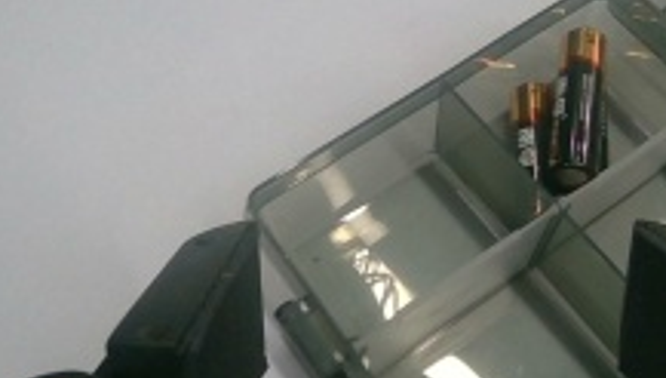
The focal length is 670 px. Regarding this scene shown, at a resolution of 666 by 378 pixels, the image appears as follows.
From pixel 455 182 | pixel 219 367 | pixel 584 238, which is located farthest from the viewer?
pixel 455 182

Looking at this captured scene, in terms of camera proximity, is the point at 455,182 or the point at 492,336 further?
the point at 455,182

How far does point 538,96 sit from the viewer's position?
0.696 feet

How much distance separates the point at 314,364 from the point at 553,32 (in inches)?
4.97

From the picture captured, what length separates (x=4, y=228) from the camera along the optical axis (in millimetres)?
222

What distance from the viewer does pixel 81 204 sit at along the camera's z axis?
0.224m

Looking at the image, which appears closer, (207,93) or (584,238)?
(584,238)

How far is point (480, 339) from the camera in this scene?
0.626 ft

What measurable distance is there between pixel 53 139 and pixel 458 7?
15.1cm

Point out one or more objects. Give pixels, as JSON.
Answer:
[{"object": "box", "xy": [471, 290]}]

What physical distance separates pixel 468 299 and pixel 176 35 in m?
0.145

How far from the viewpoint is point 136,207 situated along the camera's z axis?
22.2 centimetres

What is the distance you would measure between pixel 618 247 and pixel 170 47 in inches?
6.69

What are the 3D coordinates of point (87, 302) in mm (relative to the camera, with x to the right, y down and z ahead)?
(-75, 35, 208)

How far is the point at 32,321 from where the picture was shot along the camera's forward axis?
0.207m

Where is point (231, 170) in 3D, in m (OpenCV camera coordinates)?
(-0.033, -0.006, 0.226)

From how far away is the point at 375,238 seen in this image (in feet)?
0.686

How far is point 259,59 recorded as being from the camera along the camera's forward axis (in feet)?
0.806
